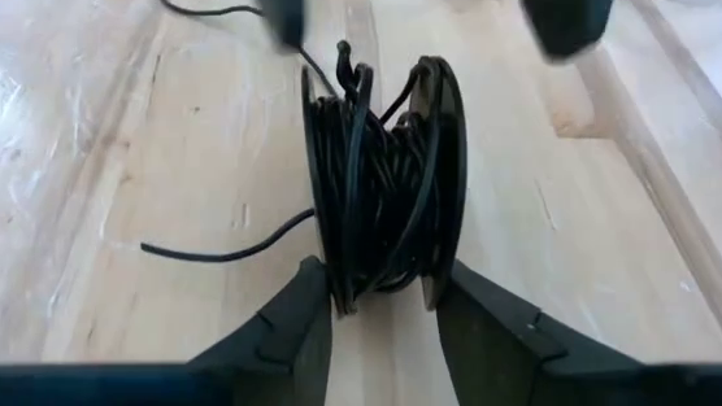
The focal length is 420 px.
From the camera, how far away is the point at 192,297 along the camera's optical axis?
13.1 cm

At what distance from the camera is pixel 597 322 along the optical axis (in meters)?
0.137

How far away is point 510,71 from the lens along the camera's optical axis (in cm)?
20.3

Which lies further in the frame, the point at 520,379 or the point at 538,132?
the point at 538,132

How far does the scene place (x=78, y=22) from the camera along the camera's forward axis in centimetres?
20.2

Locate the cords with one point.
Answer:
(383, 190)

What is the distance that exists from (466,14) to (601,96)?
8.0 centimetres

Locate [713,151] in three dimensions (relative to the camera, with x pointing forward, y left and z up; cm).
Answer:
(18.4, -15.0, 2.2)

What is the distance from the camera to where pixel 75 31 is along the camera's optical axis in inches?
7.80

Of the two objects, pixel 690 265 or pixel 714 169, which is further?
pixel 714 169

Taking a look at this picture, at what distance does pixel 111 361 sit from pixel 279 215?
2.70 inches

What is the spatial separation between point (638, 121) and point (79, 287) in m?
0.231

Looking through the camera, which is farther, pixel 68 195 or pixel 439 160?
pixel 68 195

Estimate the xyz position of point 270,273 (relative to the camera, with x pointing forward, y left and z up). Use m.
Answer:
(0.138, 0.030, -0.023)

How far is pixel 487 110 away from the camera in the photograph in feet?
0.616

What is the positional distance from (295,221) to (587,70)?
0.162 meters

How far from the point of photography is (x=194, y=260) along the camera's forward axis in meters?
0.138

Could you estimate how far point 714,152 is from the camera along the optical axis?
0.603 feet
